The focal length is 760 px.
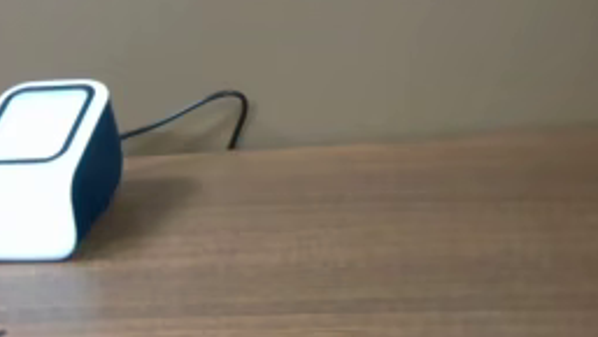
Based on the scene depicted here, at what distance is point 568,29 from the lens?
585 millimetres

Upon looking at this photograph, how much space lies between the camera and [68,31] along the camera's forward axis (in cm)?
63.1

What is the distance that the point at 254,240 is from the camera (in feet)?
1.690

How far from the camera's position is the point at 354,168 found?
0.595 meters

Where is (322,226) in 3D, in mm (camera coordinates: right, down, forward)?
(17, 40, 521)

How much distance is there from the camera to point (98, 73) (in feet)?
2.113

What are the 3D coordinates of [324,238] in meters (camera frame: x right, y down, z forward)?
(0.018, 0.047, 0.507)

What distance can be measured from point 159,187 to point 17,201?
0.415 feet

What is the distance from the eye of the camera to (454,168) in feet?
1.887

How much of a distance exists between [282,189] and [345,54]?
0.410 feet

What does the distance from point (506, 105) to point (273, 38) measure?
0.200 metres

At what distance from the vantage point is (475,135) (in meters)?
0.624

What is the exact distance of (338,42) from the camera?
61.0cm

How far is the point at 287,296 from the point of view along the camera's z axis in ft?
1.478

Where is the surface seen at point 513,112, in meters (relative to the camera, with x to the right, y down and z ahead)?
(0.180, -0.047, 0.621)
